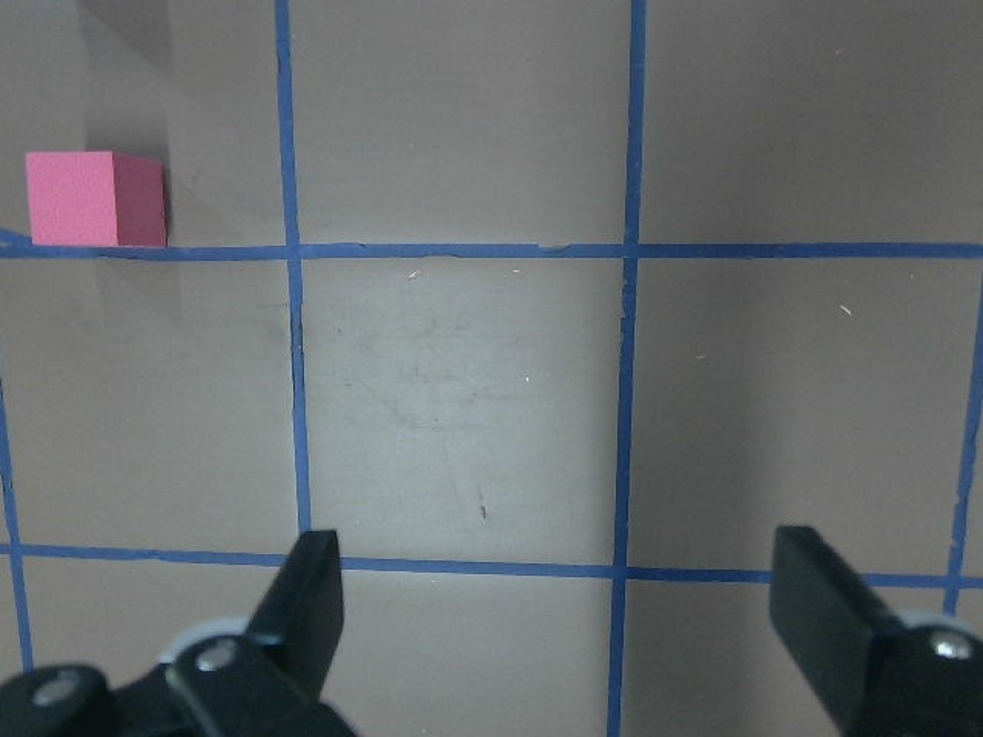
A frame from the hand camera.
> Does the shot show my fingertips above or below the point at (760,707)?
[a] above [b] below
a
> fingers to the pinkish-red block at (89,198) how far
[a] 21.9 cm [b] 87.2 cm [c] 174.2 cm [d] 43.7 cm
d
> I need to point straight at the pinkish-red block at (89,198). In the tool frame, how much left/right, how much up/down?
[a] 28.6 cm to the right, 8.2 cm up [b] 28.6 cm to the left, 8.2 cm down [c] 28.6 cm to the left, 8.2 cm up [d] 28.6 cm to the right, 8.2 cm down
c
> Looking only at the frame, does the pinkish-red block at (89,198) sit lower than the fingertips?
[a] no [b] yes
a
